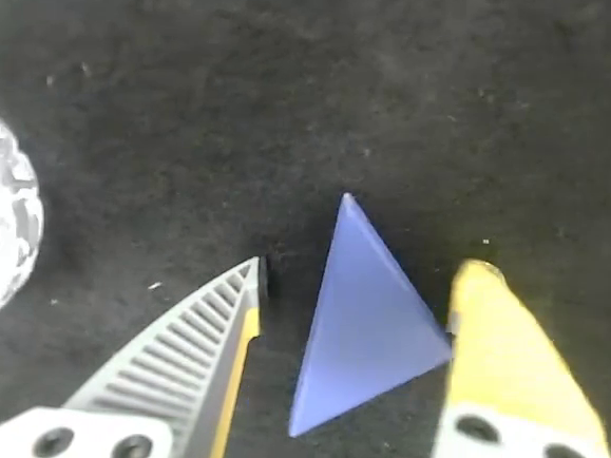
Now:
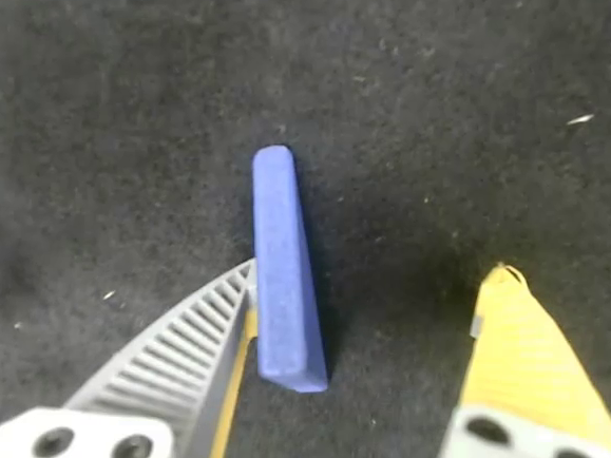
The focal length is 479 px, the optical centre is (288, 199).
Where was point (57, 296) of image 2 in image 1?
[103, 279]
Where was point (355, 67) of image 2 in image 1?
[450, 106]
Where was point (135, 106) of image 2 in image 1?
[227, 107]
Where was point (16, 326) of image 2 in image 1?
[52, 302]
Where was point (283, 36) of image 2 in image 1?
[387, 65]
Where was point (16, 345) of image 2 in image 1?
[49, 321]
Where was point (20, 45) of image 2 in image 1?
[125, 28]
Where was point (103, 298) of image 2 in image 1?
[149, 288]
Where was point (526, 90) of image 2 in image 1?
[604, 156]
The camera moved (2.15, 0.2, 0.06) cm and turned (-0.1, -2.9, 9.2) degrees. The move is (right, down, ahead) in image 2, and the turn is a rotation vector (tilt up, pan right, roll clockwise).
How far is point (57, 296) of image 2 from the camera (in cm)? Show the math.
Match in image 1: (103, 279)
Lens distortion: small
With the camera's turn undone = (103, 279) rotated by (0.1, 2.9, -9.2) degrees = (145, 303)
Disparity in x = 145 − 57 = 88 px
Pixels from centre = 145 − 288 = -143 px
Depth = (focal length × move right − pixels from centre × move ahead) ÷ disparity = (479 × 2.15 − (-143) × 0.06) ÷ 88 = (1029.85 − (-8.58)) ÷ 88 = 1038.43 ÷ 88 = 11.8 cm
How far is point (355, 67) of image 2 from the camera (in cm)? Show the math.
Match in image 1: (450, 106)
Lens distortion: small
With the camera's turn undone = (450, 106) rotated by (0.1, 2.9, -9.2) degrees = (460, 76)
Disparity in x = 460 − 355 = 105 px
Pixels from centre = 460 − 288 = 172 px
Depth = (focal length × move right − pixels from centre × move ahead) ÷ disparity = (479 × 2.15 − 172 × 0.06) ÷ 105 = (1029.85 − 10.32) ÷ 105 = 1019.53 ÷ 105 = 9.7 cm
